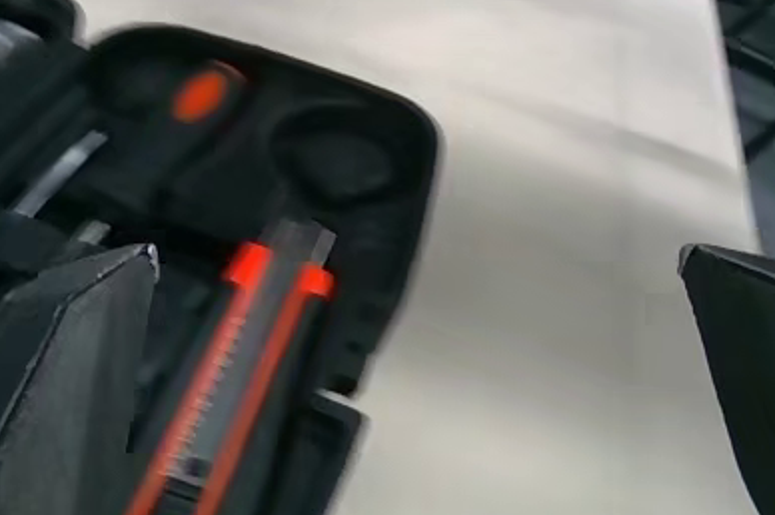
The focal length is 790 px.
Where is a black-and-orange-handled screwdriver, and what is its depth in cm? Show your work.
Location: (194, 510)
Endpoints: (168, 421), (273, 465)
Span in pixels = √((273 − 168)² + (465 − 421)²) = 114 px
Real span ≈ 2.8 cm
Distance = focal length × real span ÷ span in pixels = 790 × 2.8 ÷ 114 = 19.4 cm
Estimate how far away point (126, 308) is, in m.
0.09
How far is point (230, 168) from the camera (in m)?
0.26
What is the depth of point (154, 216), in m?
0.24
